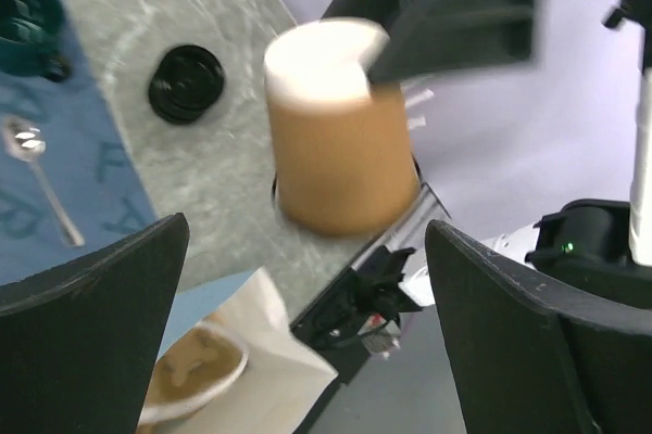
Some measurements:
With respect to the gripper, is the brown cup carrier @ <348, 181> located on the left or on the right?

Right, that's it.

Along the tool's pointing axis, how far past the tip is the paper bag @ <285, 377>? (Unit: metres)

That'd be 0.024 metres.

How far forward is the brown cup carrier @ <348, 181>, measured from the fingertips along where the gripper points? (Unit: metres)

About 0.048 metres.

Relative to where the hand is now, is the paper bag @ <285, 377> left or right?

For the paper bag @ <285, 377>, it's left.

